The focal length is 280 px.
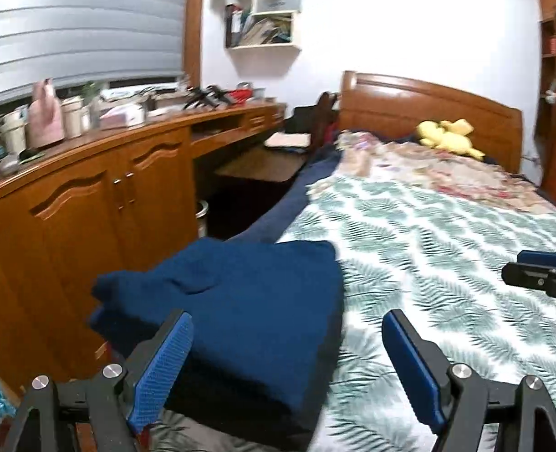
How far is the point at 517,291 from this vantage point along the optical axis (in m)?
0.46

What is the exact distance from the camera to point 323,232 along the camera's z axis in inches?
26.54

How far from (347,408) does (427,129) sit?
1735 mm

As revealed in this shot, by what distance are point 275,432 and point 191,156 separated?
1033 millimetres

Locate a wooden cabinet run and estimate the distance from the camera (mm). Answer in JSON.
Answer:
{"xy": [80, 218], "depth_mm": 626}

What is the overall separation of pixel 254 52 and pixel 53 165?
1.83 metres

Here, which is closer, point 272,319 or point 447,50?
point 272,319

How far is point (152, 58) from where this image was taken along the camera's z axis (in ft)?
3.96

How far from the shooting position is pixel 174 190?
1007mm

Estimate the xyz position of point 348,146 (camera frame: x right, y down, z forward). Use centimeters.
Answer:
(38.8, -44.6, 150.5)

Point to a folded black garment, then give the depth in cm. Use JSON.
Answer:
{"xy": [247, 409], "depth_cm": 20.8}

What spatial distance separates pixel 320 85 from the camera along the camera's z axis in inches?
73.43

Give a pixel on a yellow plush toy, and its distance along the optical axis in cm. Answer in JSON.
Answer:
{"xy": [449, 138], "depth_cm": 148.6}

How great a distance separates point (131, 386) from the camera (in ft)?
0.21

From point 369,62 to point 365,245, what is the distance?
1665 mm

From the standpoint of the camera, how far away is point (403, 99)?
5.423 ft

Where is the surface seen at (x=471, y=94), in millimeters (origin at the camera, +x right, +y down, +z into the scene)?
(1344, -954, 1476)

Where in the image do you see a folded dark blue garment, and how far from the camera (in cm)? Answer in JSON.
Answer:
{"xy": [244, 308], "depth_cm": 29.3}

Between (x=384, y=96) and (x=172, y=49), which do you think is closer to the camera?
(x=172, y=49)

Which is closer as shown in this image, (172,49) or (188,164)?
(188,164)

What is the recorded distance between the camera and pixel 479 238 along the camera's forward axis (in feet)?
2.20
